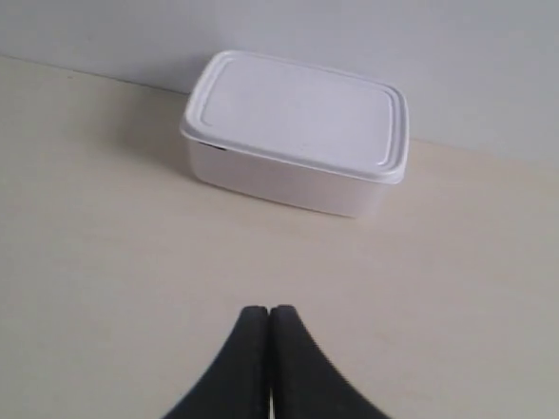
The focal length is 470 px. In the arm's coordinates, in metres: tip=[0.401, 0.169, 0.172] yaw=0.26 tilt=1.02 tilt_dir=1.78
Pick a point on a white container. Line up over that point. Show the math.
White container: at (279, 130)
Where the gripper would land: below the image
Error right in the image ≈ 0.028 m
Error up in the image ≈ 0.253 m
Image right, in the arm's axes = (cos(yaw), sin(yaw)) = (cos(0.26), sin(0.26)) = (0.966, 0.257)
Image up, in the arm's axes = (-sin(yaw), cos(yaw)) = (-0.257, 0.966)
Move = error right × image right + error up × image up = 0.028 × (0.966, 0.257) + 0.253 × (-0.257, 0.966) = (-0.038, 0.252) m
New position = tip + move = (0.401, 0.169) + (-0.038, 0.252) = (0.363, 0.421) m
Length of the move = √((-0.038)² + 0.252²) = 0.255 m
Already lined up (within 0.02 m)? 0.255 ≥ 0.02, so no
